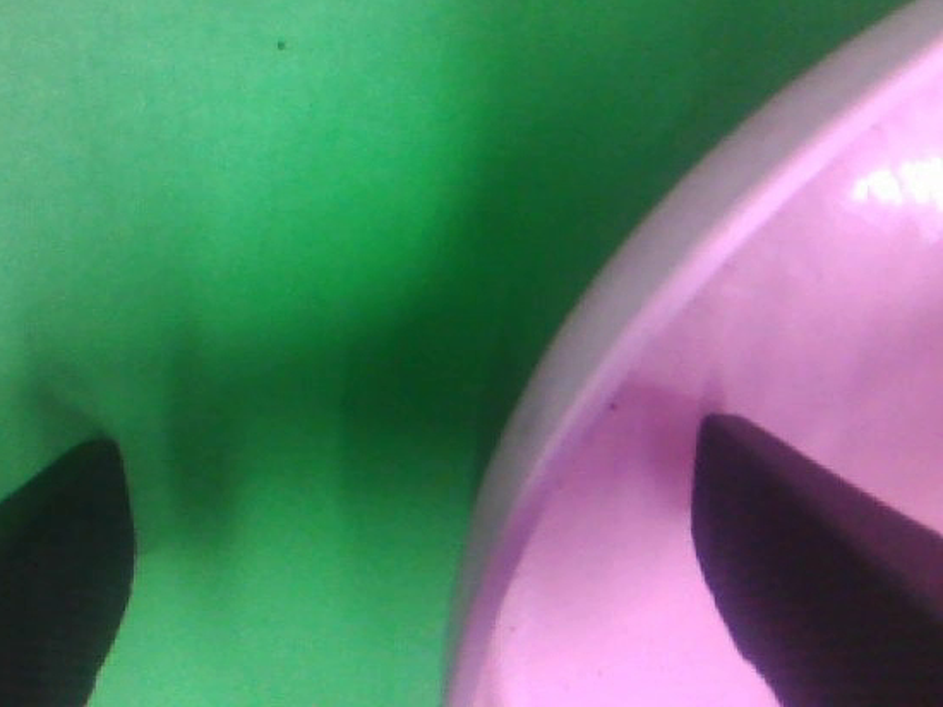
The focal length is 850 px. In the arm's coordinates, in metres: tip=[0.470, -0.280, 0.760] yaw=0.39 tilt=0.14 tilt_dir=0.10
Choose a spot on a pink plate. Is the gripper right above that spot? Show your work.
Pink plate: pixel (738, 297)
Going straight down, the gripper lands at: (393, 478)
Error right in the image ~ 0.043 m
Error up in the image ~ 0.029 m
Image right, in the arm's axes = (cos(yaw), sin(yaw)) = (cos(0.39), sin(0.39)) = (0.925, 0.380)
Image up, in the arm's axes = (-sin(yaw), cos(yaw)) = (-0.380, 0.925)
Move = error right * image right + error up * image up = 0.043 * (0.925, 0.380) + 0.029 * (-0.380, 0.925) = (0.029, 0.043) m
Target = tip + move = (0.470, -0.280) + (0.029, 0.043) = (0.499, -0.237) m
Length of the move = sqrt(0.029**2 + 0.043**2) = 0.052 m
Lined up (within 0.02 m)? 0.052 >= 0.02, so no
